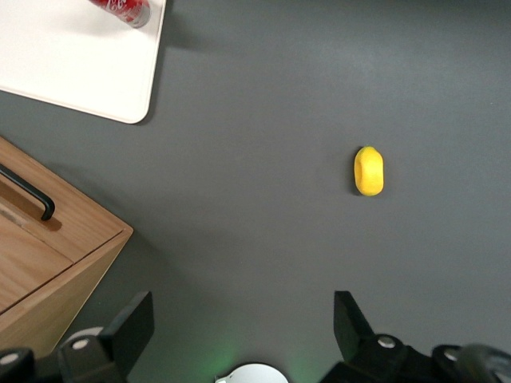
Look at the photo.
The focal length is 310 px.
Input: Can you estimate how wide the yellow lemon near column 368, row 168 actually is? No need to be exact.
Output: The yellow lemon near column 368, row 168 is approximately 46 millimeters in width.
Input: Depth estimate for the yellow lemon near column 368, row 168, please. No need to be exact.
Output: From where the picture was taken, the yellow lemon near column 368, row 168 is about 502 millimeters away.
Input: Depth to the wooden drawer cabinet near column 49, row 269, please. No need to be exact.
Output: The distance from the camera to the wooden drawer cabinet near column 49, row 269 is 397 millimeters.
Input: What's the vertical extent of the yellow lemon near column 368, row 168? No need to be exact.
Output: As it sits, the yellow lemon near column 368, row 168 is 49 millimeters tall.
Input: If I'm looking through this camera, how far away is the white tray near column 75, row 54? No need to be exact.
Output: From where the picture was taken, the white tray near column 75, row 54 is about 524 millimeters away.
